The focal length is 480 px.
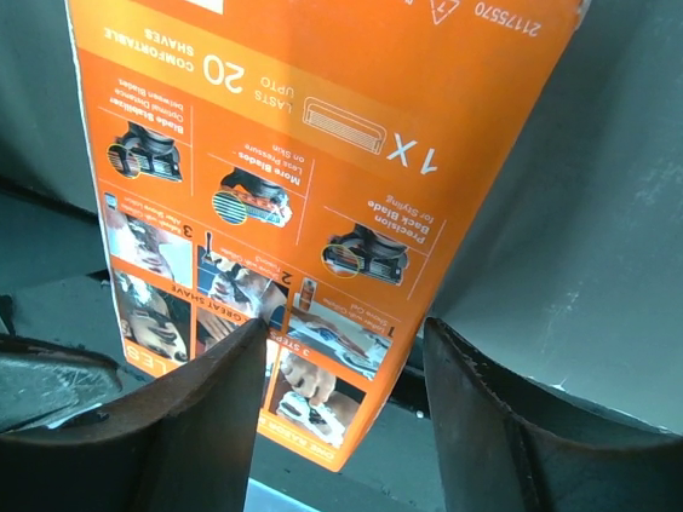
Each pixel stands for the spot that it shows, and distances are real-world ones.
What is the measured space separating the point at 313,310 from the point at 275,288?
0.040 feet

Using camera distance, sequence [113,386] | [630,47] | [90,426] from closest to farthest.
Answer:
[90,426]
[630,47]
[113,386]

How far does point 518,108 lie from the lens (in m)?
0.081

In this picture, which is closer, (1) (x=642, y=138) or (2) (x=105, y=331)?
(1) (x=642, y=138)

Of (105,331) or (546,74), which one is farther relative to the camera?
(105,331)

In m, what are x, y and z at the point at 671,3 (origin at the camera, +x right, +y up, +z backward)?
(0.059, 0.045, -0.083)

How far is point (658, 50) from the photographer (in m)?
0.087

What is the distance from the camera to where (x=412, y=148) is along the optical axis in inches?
3.65

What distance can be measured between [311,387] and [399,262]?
65 mm

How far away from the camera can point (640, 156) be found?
99 mm

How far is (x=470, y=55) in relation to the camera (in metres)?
0.079

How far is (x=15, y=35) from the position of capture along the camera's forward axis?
15.1 centimetres

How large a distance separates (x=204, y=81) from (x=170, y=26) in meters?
0.012

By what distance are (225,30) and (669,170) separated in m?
0.096

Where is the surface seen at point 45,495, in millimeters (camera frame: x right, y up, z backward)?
(-29, -23, -46)

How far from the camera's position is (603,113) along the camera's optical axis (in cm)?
9.7

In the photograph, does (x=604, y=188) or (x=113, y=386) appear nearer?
(x=604, y=188)

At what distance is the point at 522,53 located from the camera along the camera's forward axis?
0.251ft

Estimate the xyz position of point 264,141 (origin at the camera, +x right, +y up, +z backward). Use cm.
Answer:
(-1.7, 2.5, -10.6)

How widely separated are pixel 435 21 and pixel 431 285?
2.22 inches

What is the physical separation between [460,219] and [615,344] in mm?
69

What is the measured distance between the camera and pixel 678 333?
120 mm

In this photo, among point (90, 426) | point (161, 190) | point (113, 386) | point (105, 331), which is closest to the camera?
point (90, 426)
